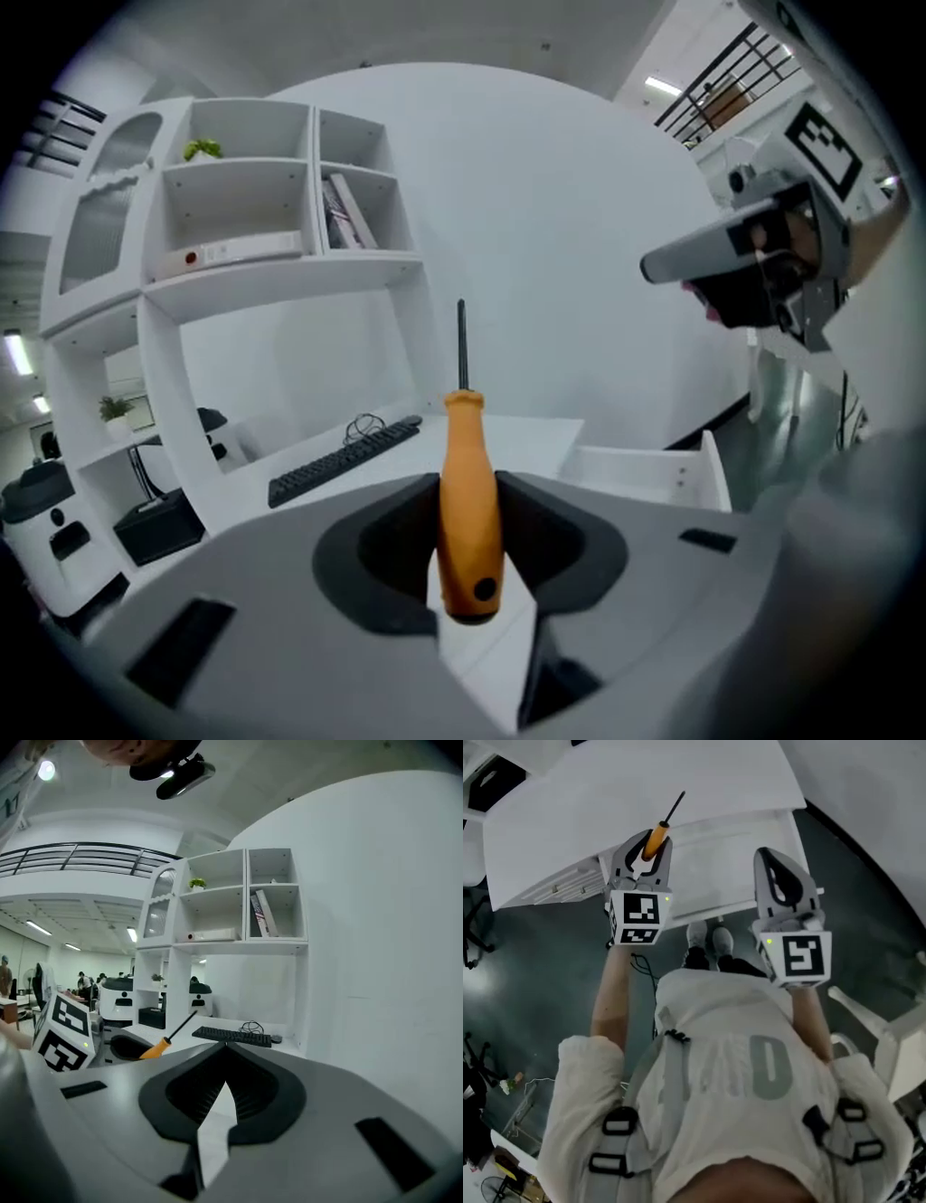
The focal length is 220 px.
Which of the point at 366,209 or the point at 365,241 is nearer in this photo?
the point at 365,241

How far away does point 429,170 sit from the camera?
791 millimetres

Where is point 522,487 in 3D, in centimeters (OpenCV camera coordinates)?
(2.5, 5.2, 8.7)

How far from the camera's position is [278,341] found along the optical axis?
83.0 centimetres

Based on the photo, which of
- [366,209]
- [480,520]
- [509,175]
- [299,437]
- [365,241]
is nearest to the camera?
[480,520]

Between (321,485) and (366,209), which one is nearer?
(321,485)

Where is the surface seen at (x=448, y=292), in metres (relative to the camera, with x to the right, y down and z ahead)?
(-0.066, -0.322, 0.872)

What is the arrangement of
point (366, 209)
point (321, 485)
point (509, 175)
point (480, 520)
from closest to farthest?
point (480, 520) → point (321, 485) → point (366, 209) → point (509, 175)

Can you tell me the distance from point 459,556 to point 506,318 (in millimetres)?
870

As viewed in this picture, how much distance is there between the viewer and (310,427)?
2.986 ft

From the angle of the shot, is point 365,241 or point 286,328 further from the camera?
point 286,328

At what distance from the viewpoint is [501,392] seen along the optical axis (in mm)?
918

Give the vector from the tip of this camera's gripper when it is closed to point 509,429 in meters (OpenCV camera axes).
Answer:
(0.099, 0.090, 0.391)

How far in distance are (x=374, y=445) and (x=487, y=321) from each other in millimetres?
628

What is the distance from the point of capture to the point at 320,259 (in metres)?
0.408

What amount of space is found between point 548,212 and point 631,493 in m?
1.000

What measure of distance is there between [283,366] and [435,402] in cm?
77.8

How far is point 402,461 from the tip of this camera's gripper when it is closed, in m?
0.420

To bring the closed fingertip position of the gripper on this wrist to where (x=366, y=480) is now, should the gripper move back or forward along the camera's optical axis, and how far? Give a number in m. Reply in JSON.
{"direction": "forward", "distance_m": 0.298}

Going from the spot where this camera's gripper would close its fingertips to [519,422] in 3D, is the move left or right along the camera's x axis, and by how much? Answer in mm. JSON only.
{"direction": "right", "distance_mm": 126}

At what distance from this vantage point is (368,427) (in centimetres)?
66.7

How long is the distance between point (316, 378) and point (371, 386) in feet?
0.870

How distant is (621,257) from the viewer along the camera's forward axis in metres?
0.659

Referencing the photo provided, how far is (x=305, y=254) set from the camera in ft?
1.424

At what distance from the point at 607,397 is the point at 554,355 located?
0.897 ft

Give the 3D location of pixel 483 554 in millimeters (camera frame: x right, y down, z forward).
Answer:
(8, 81, 78)

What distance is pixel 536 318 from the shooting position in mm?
846
